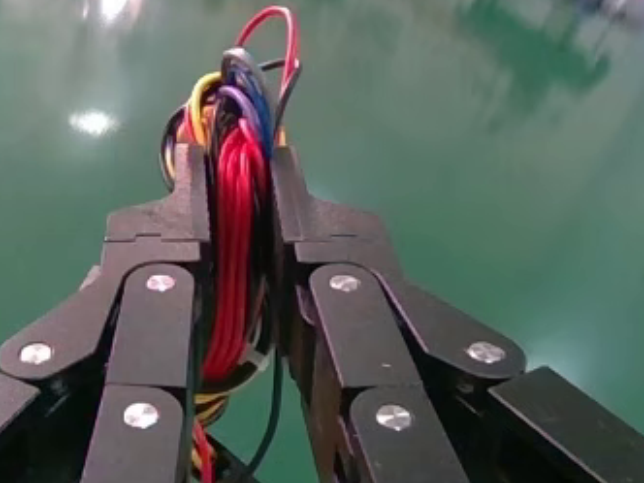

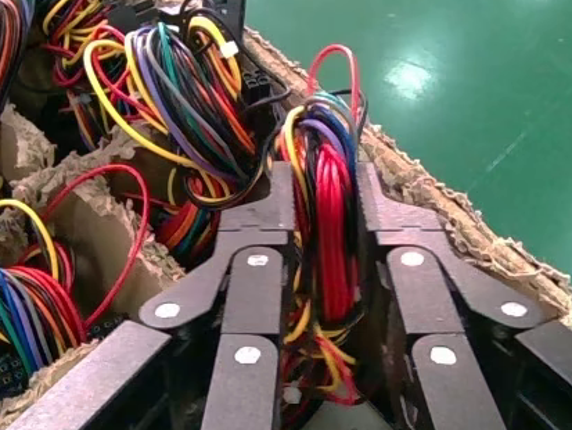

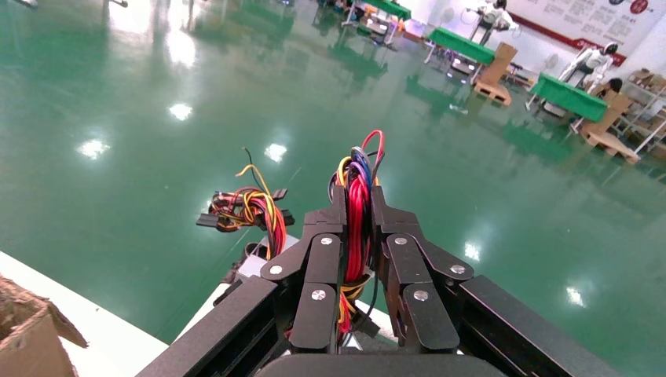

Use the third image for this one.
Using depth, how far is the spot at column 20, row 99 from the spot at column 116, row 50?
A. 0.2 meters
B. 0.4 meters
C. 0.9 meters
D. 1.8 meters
C
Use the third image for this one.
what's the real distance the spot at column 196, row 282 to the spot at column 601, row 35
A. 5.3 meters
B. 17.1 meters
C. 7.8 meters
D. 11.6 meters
C
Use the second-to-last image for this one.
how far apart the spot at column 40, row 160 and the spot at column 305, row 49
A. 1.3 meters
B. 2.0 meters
A
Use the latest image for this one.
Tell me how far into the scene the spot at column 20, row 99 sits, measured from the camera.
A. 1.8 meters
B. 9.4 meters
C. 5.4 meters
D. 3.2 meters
A
